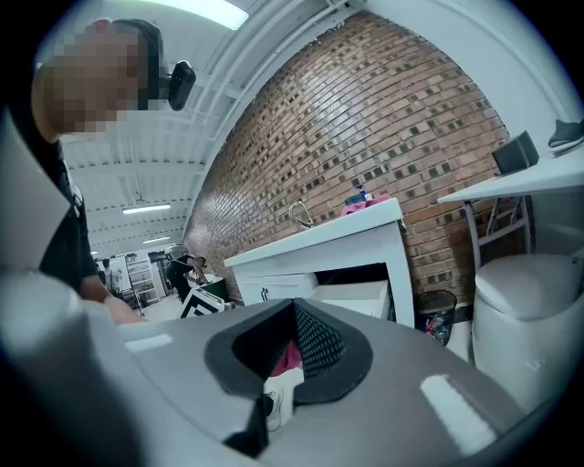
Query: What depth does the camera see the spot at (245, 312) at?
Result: about 8.3 cm
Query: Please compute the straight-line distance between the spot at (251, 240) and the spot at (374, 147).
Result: about 142.9 cm
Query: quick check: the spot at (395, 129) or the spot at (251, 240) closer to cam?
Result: the spot at (395, 129)
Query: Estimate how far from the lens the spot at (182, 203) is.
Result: about 348.8 cm
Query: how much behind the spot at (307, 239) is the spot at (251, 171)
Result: about 93.7 cm
